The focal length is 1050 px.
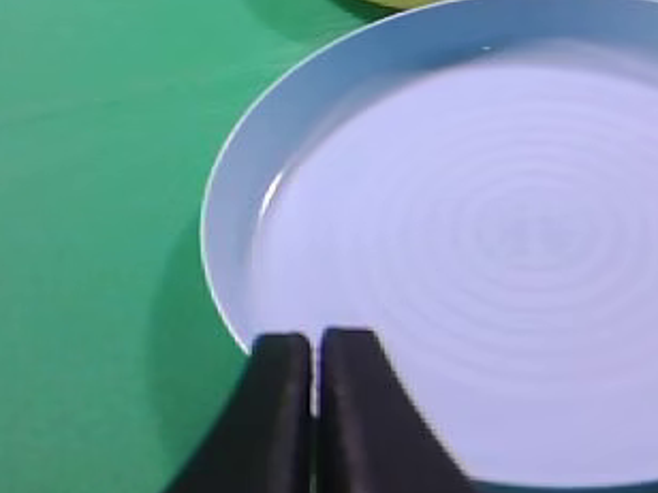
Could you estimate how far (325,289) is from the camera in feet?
1.028

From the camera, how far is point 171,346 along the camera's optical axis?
0.313 metres

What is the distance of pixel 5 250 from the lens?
351 millimetres

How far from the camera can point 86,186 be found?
1.211 feet

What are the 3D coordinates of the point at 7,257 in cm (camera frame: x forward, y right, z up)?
(34.9, -10.7, -0.3)

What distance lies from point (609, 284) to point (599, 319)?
0.50 inches

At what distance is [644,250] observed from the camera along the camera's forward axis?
311 mm

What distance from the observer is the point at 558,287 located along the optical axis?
30.6 cm

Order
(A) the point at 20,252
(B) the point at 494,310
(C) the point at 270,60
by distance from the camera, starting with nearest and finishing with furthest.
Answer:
(B) the point at 494,310 < (A) the point at 20,252 < (C) the point at 270,60

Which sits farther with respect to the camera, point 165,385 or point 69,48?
point 69,48

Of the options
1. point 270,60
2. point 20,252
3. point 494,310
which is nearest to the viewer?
point 494,310

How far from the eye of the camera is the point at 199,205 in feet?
1.163

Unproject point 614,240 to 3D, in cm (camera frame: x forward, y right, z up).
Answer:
(31.6, 8.4, 0.2)

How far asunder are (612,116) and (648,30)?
34 mm

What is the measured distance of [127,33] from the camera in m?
0.434

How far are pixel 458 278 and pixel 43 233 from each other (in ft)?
0.463

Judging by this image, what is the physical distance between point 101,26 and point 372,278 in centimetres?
19.6

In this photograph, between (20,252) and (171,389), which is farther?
(20,252)

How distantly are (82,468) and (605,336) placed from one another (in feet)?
0.477

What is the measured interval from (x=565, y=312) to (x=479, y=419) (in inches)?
1.73

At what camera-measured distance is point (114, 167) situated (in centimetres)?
37.5

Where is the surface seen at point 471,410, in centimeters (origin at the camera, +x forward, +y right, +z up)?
(28.0, 3.7, -4.2)

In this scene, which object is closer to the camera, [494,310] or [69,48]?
[494,310]
